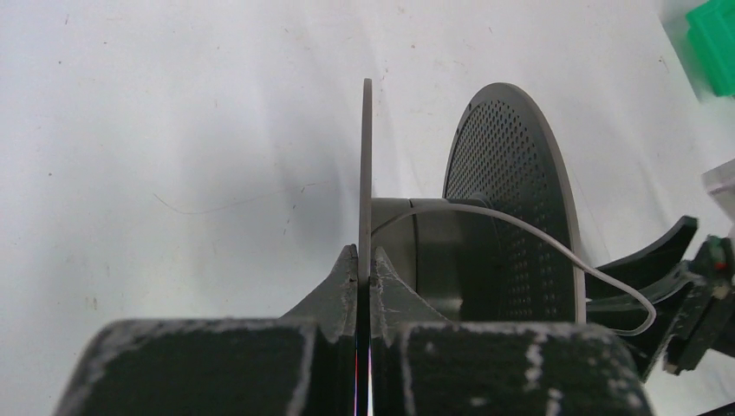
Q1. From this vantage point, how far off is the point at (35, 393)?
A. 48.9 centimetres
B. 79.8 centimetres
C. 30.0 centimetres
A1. C

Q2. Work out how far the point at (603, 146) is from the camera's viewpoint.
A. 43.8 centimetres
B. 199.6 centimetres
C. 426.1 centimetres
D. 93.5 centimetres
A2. A

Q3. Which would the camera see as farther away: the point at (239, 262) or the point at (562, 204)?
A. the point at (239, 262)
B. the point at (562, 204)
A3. A

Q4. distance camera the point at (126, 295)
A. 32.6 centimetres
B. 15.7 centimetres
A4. A

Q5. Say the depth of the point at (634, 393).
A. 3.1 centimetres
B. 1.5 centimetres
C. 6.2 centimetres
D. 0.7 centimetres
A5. A

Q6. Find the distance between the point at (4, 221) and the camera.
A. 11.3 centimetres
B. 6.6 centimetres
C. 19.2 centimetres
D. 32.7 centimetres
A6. D

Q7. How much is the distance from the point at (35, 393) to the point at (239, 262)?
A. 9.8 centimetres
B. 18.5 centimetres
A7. B

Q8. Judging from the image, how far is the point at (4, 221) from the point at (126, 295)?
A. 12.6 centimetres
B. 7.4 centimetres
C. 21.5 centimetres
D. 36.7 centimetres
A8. A

